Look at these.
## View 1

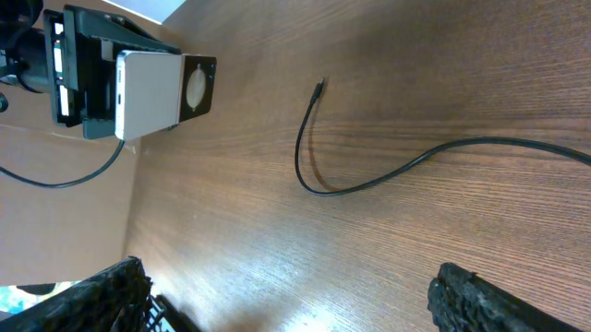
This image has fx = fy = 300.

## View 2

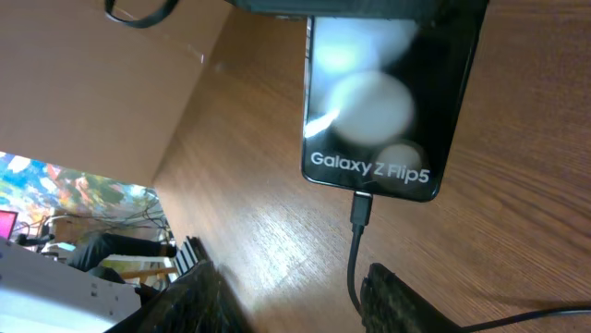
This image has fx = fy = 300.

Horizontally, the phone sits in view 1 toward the left.
